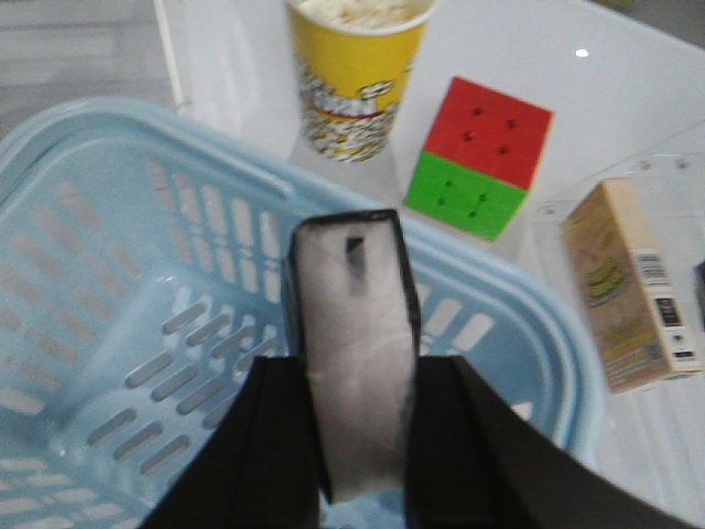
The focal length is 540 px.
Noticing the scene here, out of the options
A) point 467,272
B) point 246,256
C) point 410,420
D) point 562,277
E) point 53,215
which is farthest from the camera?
point 562,277

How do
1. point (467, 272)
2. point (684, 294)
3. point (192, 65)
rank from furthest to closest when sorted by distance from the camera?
point (192, 65), point (684, 294), point (467, 272)

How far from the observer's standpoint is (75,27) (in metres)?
0.56

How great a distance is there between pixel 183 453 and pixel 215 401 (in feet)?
0.13

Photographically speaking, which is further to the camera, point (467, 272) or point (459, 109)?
point (459, 109)

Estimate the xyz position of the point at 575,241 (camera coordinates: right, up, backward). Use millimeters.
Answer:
(196, 9, -471)

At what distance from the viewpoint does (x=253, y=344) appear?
42.9cm

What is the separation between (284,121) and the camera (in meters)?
0.53

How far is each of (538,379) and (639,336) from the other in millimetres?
169

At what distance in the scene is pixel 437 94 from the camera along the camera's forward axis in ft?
1.83

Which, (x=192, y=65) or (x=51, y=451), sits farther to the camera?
(x=192, y=65)

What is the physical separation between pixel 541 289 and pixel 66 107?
26.2 centimetres

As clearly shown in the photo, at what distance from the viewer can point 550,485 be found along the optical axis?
7.3cm

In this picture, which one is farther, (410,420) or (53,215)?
(53,215)

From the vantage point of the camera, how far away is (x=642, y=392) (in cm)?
44.6

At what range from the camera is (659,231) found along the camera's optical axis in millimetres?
419

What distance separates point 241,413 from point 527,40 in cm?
61.3

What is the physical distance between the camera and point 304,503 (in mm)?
73

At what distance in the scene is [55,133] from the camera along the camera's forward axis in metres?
0.28

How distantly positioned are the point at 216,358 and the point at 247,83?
0.28 meters

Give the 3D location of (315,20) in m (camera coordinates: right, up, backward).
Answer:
(-0.022, 0.150, -0.354)

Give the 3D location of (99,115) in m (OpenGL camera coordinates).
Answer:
(-0.131, 0.072, -0.288)

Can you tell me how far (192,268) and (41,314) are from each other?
11.9 centimetres
